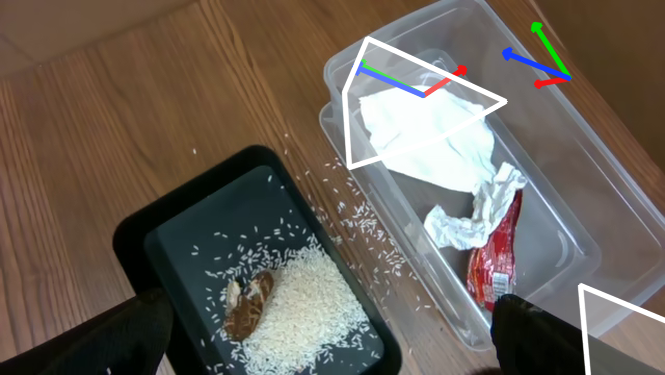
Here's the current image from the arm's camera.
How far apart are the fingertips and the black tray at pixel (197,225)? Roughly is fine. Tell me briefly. The black tray at pixel (197,225) sits 13 in from the gripper's fingertips.
